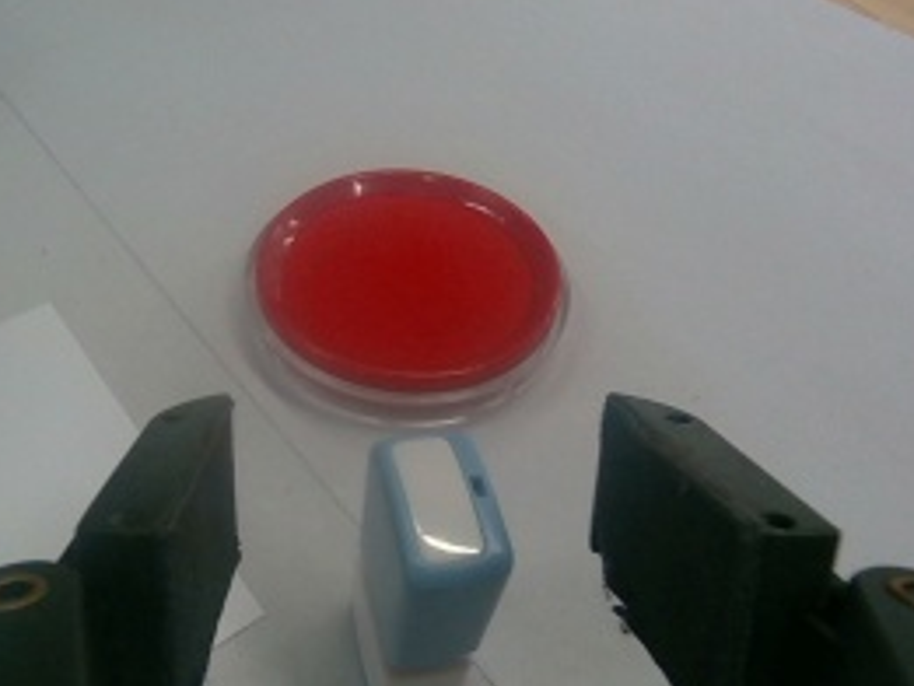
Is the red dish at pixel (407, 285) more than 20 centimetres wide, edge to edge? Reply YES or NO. NO.
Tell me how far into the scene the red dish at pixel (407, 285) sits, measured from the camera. 18.9 centimetres.
